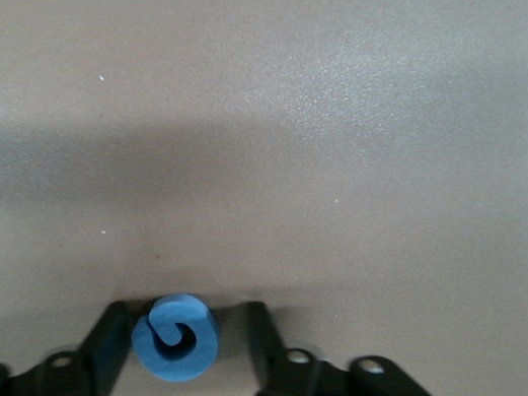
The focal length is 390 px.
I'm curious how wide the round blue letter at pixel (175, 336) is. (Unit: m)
0.031 m.
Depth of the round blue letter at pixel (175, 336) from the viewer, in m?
0.147 m.
